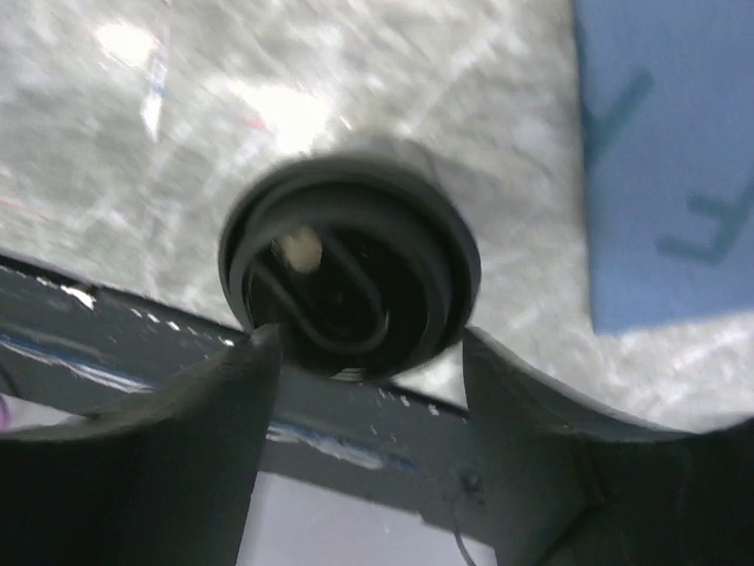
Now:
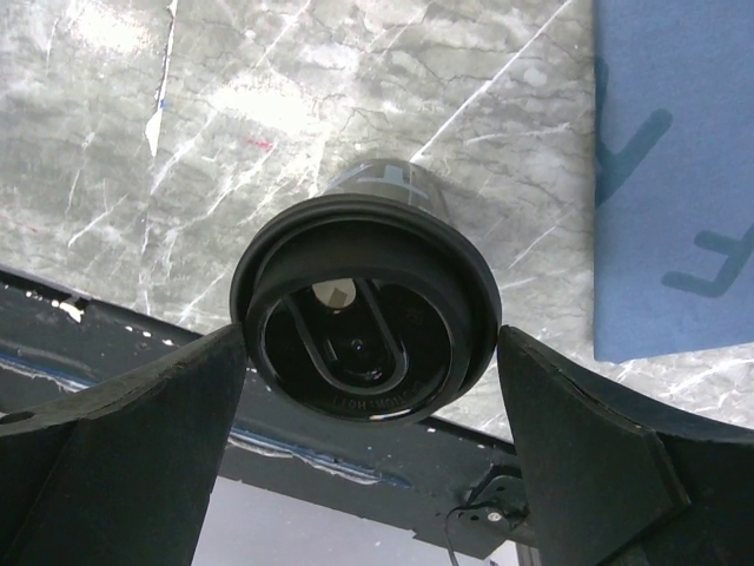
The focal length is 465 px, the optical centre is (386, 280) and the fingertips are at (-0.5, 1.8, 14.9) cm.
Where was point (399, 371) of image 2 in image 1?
[379, 328]
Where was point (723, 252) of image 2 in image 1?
[718, 217]
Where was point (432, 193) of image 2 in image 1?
[425, 167]
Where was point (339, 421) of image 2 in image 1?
[329, 384]
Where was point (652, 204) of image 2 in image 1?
[640, 171]
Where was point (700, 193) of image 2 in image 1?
[689, 157]
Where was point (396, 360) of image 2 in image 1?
[377, 316]
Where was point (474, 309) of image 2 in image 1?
[453, 267]
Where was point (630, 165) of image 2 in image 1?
[616, 129]
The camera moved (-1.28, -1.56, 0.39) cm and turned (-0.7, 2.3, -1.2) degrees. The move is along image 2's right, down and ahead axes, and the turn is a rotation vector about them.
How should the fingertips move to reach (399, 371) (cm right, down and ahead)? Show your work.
Match in image 1: (379, 328)
Lens distortion: small
Corrected for the turn = (379, 328) rotated by (0.7, -2.3, 1.2) degrees = (359, 322)
Disparity in y = 322 - 371 = -49 px
Pixels from centre = 322 - 280 = 42 px
Depth = (focal length × move down - pixels from centre × move ahead) / disparity = (465 × (-1.56) - 42 × 0.39) / (-49) = (-725.4 - 16.38) / (-49) = -741.78 / (-49) = 15.1 cm
Right of the camera = (x - centre x) × depth / focal length = (399 - 386) × 15.1 / 465 = 0.4 cm
Down from the camera = (y - centre y) × depth / focal length = (371 - 280) × 15.1 / 465 = 3.0 cm
From the fingertips = (right, down, depth) - fingertips = (0.4, 3.0, 15.1) - (-0.5, 1.8, 14.9) = (0.9, 1.2, 0.2) cm
Between the fingers? yes
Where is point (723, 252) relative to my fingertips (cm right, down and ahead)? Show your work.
Match in image 1: (718, 217)
Lens distortion: small
Corrected for the turn = (718, 217) rotated by (0.7, -2.3, 1.2) degrees = (692, 220)
Disparity in y = 220 - 252 = -32 px
Pixels from centre = 220 - 280 = -60 px
Depth = (focal length × move down - pixels from centre × move ahead) / disparity = (465 × (-1.56) - (-60) × 0.39) / (-32) = (-725.4 - (-23.4)) / (-32) = -702 / (-32) = 21.9 cm
Right of the camera ≈ 16.1 cm
Down from the camera ≈ -1.3 cm
From the fingertips = (right, down, depth) - fingertips = (16.1, -1.3, 21.9) - (-0.5, 1.8, 14.9) = (16.6, -3.1, 7.0) cm
Between the fingers? no
